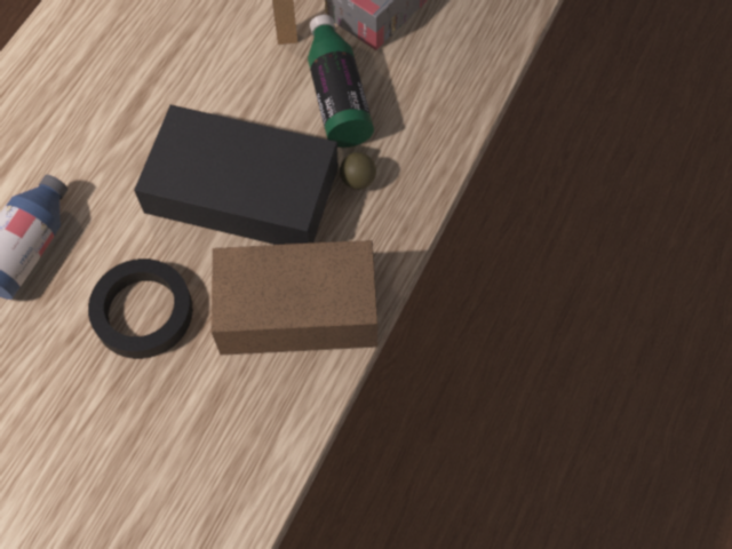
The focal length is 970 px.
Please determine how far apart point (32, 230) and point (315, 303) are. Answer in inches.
12.8
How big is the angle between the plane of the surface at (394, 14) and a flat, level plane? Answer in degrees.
90
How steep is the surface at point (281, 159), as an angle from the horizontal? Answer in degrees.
0
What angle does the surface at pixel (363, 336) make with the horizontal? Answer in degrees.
90
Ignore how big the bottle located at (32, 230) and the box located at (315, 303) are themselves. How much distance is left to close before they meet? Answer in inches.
7.4
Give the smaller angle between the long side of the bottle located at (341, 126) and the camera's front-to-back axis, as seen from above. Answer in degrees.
13
